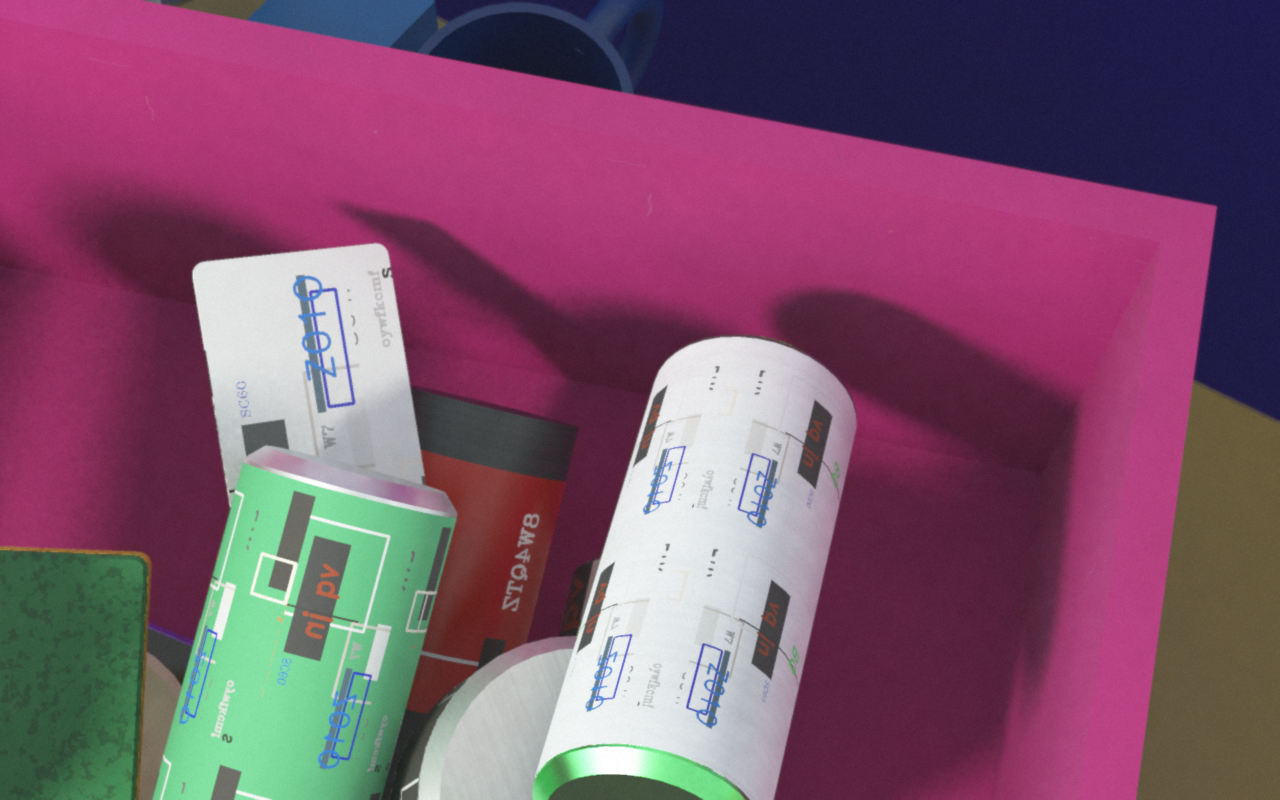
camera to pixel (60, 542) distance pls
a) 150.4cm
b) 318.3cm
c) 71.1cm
c
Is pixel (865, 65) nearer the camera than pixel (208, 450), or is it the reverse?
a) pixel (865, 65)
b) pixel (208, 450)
b
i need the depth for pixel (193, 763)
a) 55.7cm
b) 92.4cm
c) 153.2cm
a
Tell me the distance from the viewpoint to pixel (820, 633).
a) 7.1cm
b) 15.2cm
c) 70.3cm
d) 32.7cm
c
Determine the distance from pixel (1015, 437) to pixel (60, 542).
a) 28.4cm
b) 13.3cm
a
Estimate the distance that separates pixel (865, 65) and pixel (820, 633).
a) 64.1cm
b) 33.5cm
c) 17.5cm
a
